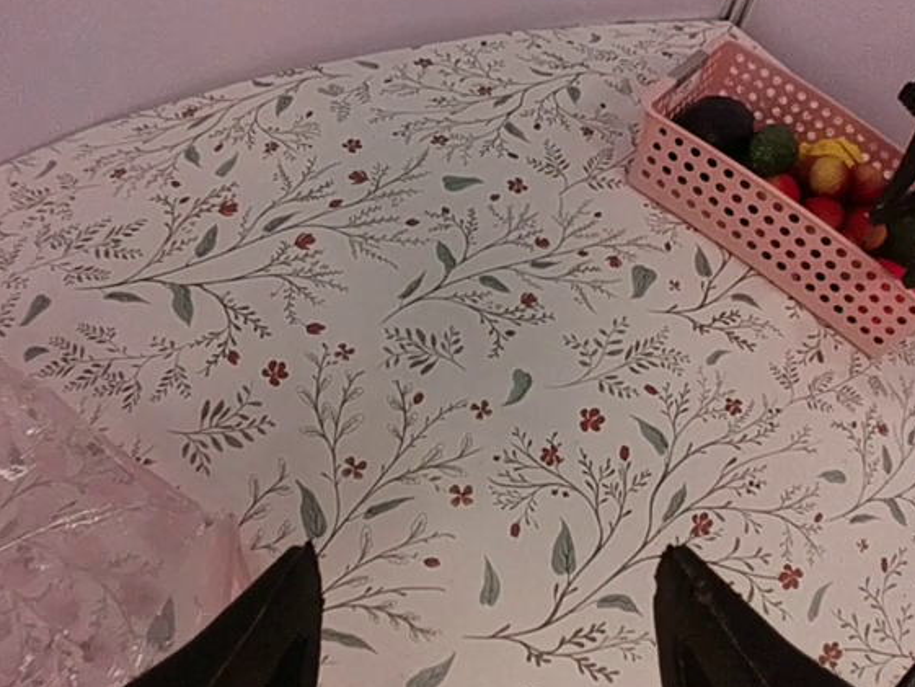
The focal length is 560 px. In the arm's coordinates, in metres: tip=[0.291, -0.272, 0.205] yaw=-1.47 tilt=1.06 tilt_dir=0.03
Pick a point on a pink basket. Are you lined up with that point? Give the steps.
Pink basket: pixel (726, 203)
Going straight down, the gripper lands at: (436, 613)
Offset right in the picture ~ 0.208 m
Offset up in the picture ~ 0.280 m
Picture right, in the arm's axes = (cos(yaw), sin(yaw)) = (cos(-1.47), sin(-1.47)) = (0.101, -0.995)
Picture up, in the arm's axes = (-sin(yaw), cos(yaw)) = (0.995, 0.101)
Move = offset right * picture right + offset up * picture up = 0.208 * (0.101, -0.995) + 0.280 * (0.995, 0.101) = (0.300, -0.179) m
New position = tip + move = (0.291, -0.272) + (0.300, -0.179) = (0.591, -0.451) m
Distance to move = sqrt(0.300**2 + (-0.179)**2) = 0.349 m
Lined up (within 0.02 m)? 0.349 >= 0.02, so no
